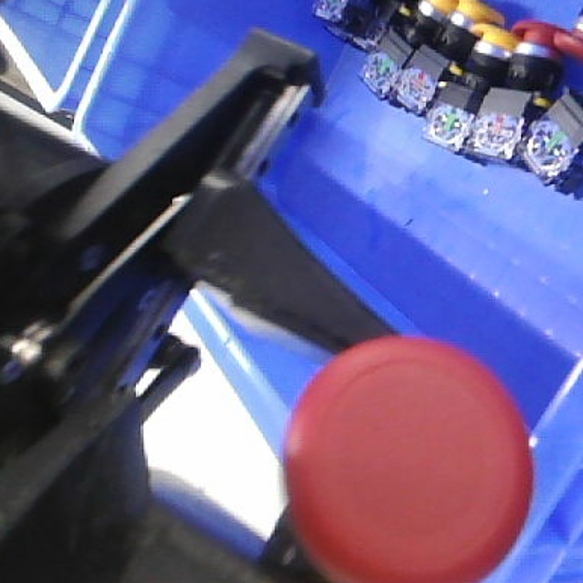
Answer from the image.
The sideways and vertical offset from the gripper's axis to the yellow button at x=471, y=6 is 6.0 centimetres right and 4.3 centimetres up.
The yellow button at x=471, y=6 appears at a camera distance of 44.0 centimetres.
Seen from the wrist camera, the red button at x=411, y=464 is offset from the fingertips by 0.4 centimetres right.
